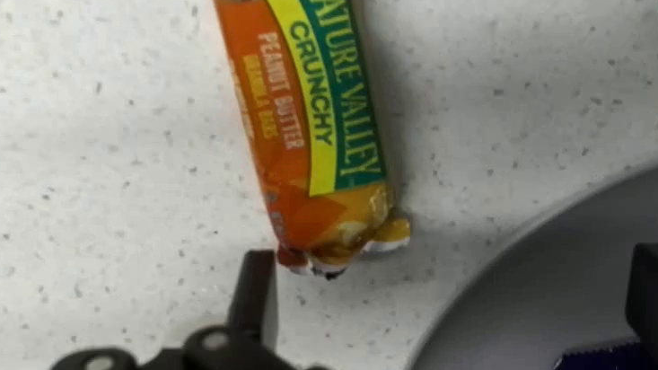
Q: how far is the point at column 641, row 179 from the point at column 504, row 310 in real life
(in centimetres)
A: 6.6 cm
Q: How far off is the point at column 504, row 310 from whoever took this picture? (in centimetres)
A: 24.0 cm
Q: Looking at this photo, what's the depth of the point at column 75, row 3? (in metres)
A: 0.201 m
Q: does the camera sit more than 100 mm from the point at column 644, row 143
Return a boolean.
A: true
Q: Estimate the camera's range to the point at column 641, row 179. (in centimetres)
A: 22.1 cm
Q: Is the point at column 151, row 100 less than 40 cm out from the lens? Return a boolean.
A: true
